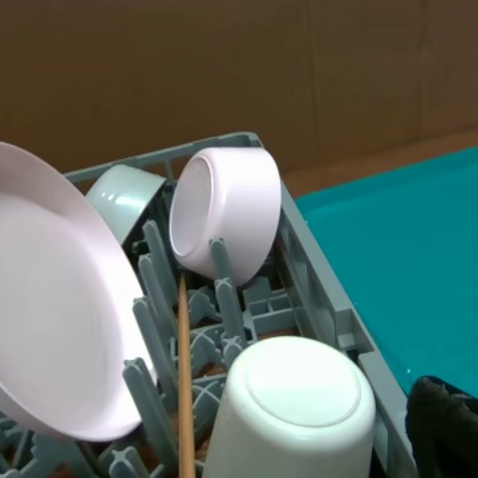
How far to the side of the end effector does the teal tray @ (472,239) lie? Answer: Right 240 millimeters
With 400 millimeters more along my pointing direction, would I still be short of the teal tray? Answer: No
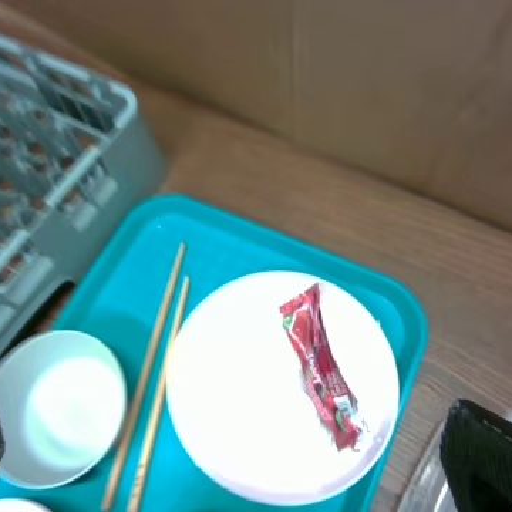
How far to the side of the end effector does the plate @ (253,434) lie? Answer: Right 27 millimeters
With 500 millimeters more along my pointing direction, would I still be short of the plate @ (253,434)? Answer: No
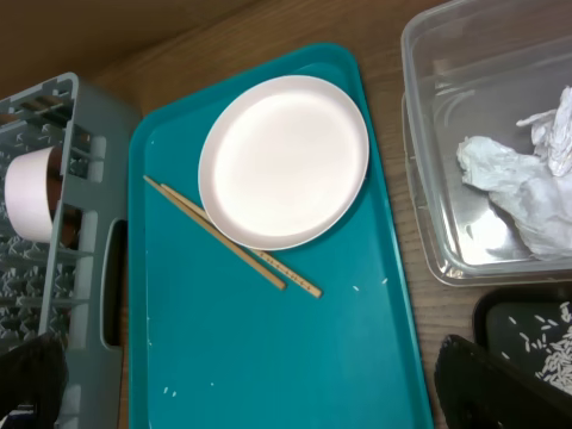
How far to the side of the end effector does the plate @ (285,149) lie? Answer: Right 36 millimeters
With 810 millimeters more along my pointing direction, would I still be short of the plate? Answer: No
